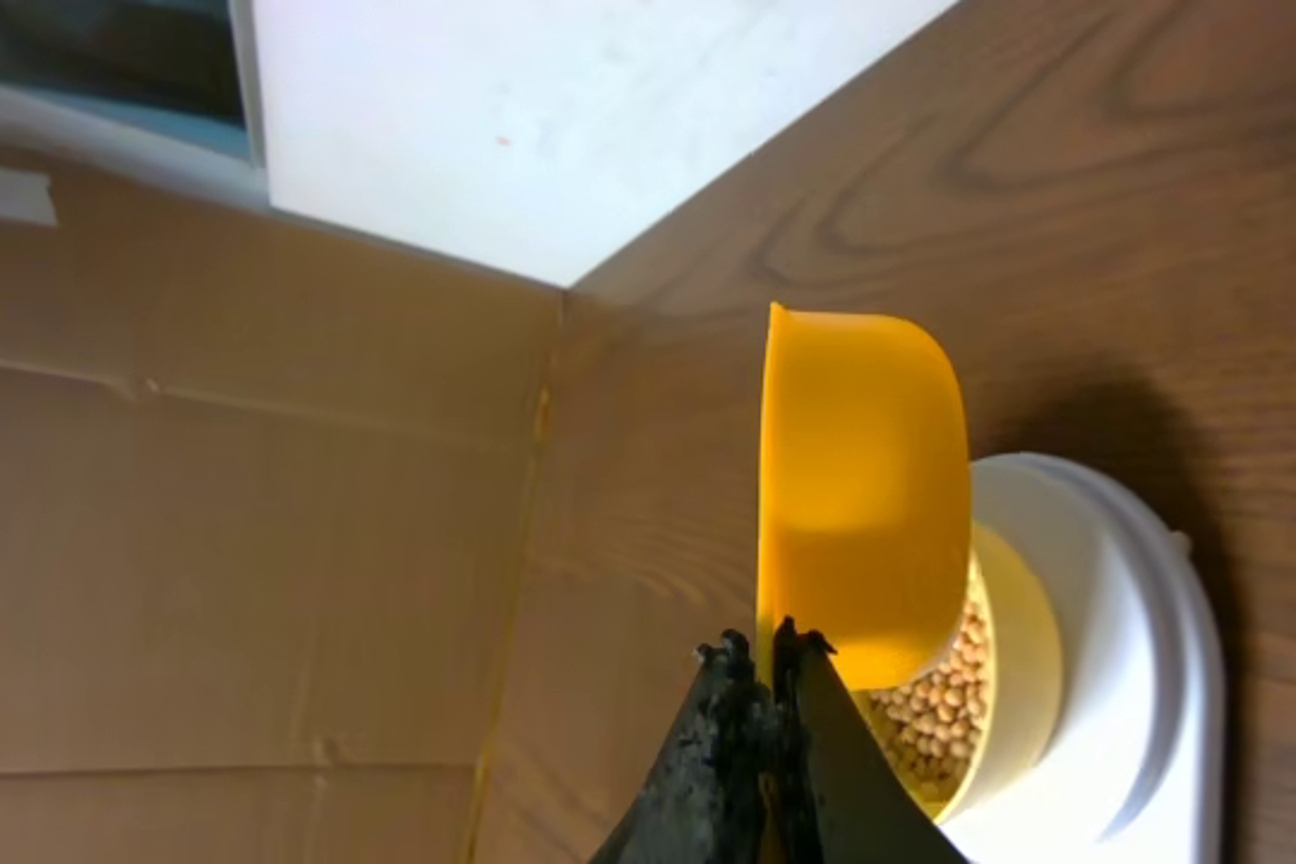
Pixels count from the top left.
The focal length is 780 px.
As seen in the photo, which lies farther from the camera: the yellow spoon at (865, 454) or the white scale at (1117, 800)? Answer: The white scale
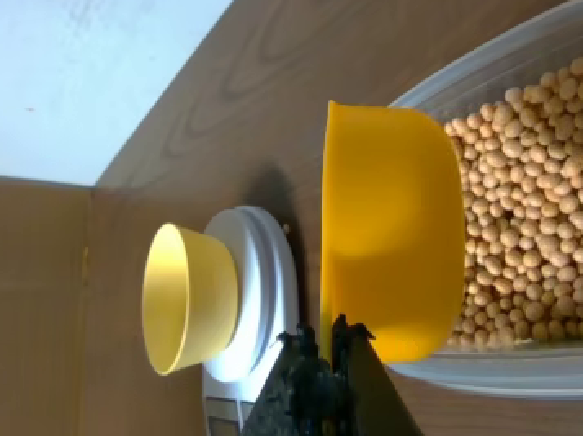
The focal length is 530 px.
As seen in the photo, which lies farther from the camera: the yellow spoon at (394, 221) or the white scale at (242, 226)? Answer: The white scale
